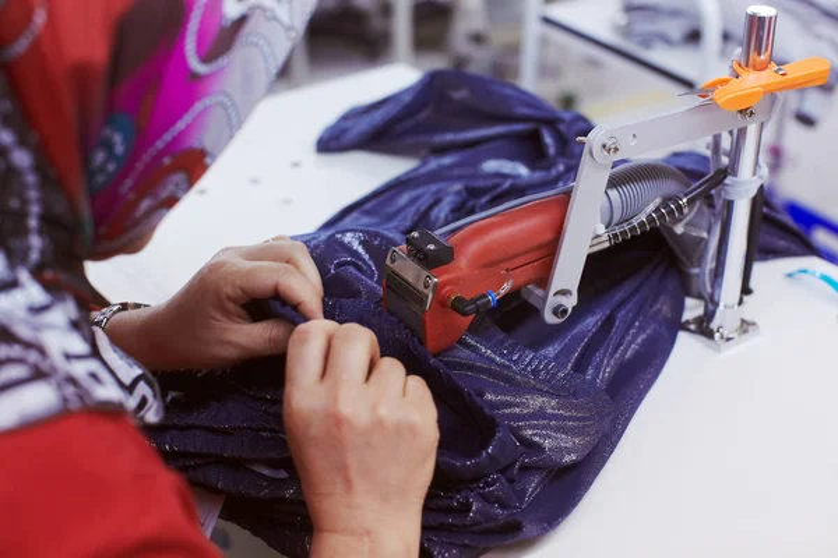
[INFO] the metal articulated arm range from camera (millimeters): 979
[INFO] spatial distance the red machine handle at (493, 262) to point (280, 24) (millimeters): 251
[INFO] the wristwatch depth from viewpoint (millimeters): 1069
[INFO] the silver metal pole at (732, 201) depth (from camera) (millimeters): 1063
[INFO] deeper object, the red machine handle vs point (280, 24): red machine handle
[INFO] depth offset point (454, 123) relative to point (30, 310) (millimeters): 669
